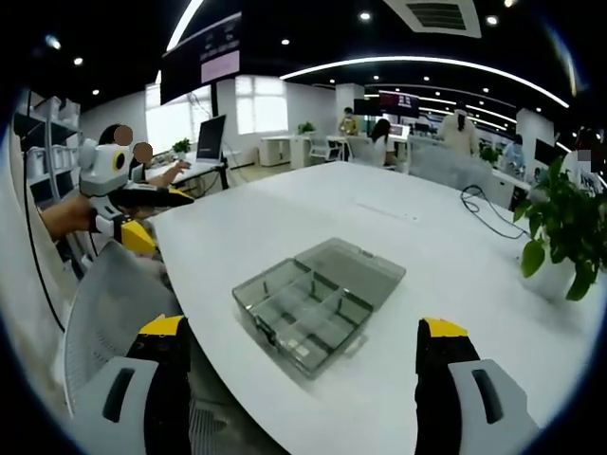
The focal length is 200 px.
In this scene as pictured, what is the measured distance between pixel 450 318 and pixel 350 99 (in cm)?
609.0

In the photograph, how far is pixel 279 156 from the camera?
470.5 centimetres

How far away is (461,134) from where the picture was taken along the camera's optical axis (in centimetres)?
143.7

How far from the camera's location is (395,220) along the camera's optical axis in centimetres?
53.4

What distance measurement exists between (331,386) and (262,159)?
5080 millimetres

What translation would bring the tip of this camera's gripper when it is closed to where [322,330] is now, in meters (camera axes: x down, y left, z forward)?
(0.075, -0.022, 0.128)

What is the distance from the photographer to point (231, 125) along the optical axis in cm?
421.2

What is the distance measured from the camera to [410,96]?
203.5cm

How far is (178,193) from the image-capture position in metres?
0.27

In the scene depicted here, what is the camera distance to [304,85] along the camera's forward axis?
4.97 metres

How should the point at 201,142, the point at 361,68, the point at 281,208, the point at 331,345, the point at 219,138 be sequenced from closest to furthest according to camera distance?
the point at 331,345 < the point at 281,208 < the point at 219,138 < the point at 201,142 < the point at 361,68

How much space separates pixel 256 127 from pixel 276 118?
2.231ft

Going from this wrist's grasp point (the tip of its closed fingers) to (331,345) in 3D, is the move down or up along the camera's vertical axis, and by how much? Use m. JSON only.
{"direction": "down", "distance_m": 0.087}

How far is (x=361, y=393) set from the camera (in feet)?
0.55

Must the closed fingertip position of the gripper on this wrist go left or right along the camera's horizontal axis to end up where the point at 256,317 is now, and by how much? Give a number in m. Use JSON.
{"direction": "left", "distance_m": 0.062}

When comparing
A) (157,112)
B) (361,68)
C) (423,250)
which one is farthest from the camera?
(361,68)

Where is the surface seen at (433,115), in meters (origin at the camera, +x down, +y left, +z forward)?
(-3.620, -4.024, 4.473)

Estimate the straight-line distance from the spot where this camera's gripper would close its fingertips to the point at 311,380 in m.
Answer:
0.13

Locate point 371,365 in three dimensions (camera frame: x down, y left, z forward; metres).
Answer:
(0.167, -0.084, 0.200)

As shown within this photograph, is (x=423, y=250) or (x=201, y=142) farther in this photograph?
(x=201, y=142)

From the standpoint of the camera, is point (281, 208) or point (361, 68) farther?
point (361, 68)

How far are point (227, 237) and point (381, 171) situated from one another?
3.158 ft

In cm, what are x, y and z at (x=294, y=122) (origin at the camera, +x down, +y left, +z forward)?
(-318.8, 28.3, 525.2)

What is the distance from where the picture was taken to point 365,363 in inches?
8.03

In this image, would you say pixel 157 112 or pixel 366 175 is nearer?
pixel 366 175

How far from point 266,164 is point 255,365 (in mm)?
4864

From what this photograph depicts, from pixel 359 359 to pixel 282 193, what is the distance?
64.3 centimetres
